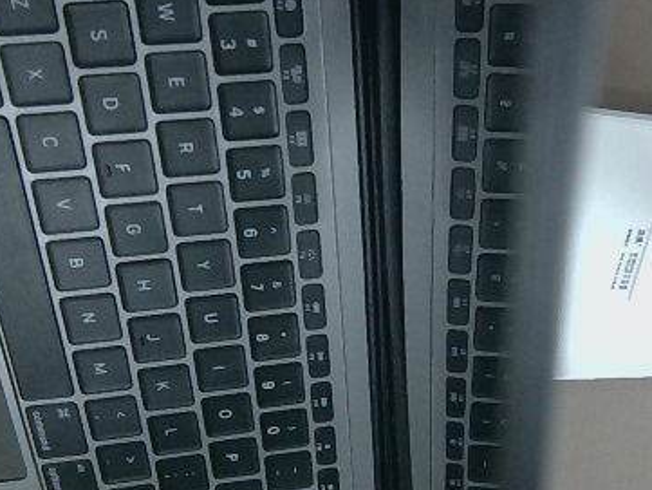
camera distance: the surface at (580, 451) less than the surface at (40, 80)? Nope.
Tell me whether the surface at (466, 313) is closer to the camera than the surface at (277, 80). Nope.
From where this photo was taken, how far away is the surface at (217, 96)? Around 10.1 in.
